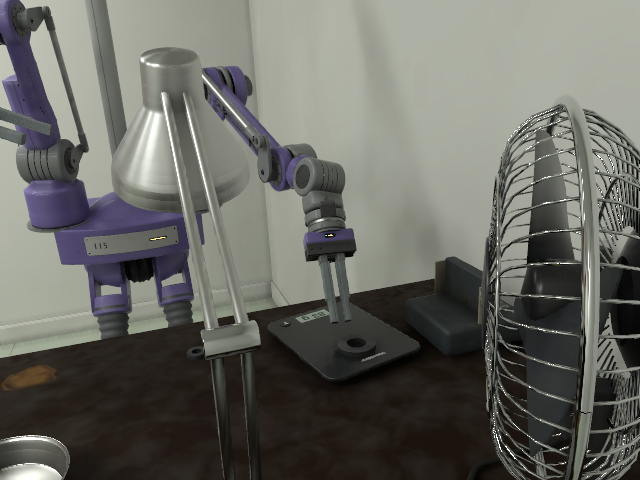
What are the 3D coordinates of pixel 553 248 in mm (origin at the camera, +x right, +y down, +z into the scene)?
(164, 6, 370)

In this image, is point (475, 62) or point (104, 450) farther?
point (475, 62)

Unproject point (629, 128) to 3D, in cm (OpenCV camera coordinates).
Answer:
(39.0, -14.1, 66.4)

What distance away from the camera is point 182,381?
778mm

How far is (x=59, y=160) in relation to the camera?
131.6 centimetres

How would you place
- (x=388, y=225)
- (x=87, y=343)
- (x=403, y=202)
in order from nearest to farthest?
(x=87, y=343) < (x=403, y=202) < (x=388, y=225)

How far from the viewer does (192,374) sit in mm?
795

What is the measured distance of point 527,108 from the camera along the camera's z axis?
83.4 cm

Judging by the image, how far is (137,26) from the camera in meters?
2.47

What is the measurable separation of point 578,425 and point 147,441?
21.64 inches

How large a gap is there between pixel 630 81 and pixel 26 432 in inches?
34.86

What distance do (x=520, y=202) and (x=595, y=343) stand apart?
69.0 cm

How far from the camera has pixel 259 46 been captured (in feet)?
8.26

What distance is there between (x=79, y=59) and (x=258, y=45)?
828 millimetres

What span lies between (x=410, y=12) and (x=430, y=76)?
0.524 ft

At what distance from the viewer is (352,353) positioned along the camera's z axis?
782 millimetres

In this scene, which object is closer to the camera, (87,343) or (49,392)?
(49,392)

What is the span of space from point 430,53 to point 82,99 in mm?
1960

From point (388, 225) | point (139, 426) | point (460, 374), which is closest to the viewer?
point (139, 426)

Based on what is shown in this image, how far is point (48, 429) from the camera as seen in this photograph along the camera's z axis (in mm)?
684

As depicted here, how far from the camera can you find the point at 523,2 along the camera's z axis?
81.0cm

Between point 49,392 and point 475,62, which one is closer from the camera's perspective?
point 49,392

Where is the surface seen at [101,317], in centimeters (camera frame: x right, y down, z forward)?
(-61.4, 21.8, 147.9)
